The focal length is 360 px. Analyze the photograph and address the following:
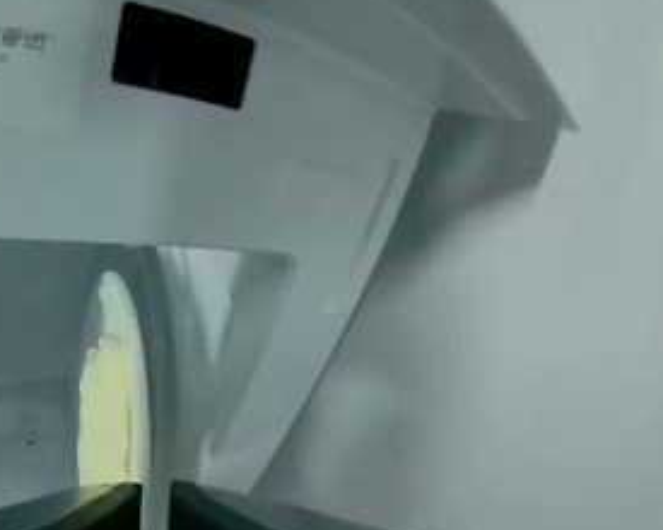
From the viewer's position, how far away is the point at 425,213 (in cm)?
11.6

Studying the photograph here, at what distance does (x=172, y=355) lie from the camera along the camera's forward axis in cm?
12.8

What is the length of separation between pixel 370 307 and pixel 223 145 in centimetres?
8.0

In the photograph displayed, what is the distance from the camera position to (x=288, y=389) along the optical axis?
0.115 meters

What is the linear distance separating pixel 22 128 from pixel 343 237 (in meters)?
0.073

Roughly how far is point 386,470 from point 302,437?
0.040 m

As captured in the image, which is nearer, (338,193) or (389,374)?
(338,193)

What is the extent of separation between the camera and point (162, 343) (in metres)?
0.130

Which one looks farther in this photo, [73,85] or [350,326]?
[350,326]

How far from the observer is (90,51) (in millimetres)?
40

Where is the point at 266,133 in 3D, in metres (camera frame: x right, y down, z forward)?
(-0.011, -0.024, 0.067)

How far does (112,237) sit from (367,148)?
0.191ft

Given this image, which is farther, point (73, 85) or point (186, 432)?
point (186, 432)

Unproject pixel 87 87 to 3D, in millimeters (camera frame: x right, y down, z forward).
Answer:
(-32, -27, 42)

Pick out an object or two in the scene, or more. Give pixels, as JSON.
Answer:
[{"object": "plate", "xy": [138, 372]}]

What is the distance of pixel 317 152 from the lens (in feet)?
0.251

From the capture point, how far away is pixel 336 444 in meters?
0.132

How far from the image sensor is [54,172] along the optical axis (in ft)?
0.142
